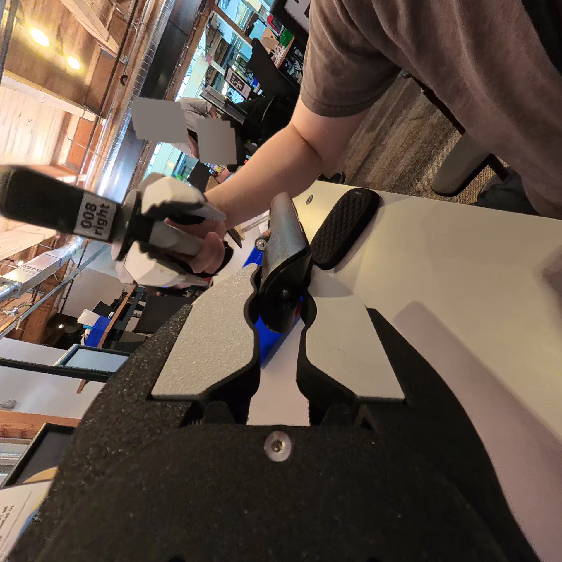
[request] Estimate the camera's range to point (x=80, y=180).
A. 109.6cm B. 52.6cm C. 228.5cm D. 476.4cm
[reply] D. 476.4cm
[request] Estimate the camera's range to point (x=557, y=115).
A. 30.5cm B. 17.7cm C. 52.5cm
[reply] B. 17.7cm
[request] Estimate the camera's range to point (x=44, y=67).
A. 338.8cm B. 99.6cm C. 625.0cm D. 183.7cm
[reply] A. 338.8cm
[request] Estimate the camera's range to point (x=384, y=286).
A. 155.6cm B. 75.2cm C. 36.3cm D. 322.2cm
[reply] C. 36.3cm
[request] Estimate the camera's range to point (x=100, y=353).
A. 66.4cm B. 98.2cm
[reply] B. 98.2cm
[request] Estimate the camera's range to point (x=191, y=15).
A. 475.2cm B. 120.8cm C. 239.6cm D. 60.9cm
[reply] A. 475.2cm
